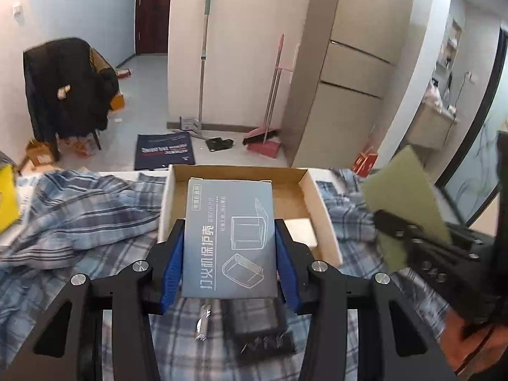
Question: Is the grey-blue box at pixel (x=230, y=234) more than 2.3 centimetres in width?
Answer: Yes

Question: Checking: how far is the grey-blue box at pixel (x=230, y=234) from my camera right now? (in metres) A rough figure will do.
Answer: 0.10 metres

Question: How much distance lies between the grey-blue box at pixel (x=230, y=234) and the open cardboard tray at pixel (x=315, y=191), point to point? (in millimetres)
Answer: 279 millimetres

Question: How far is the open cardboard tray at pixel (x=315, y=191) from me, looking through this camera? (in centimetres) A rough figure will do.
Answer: 34 centimetres

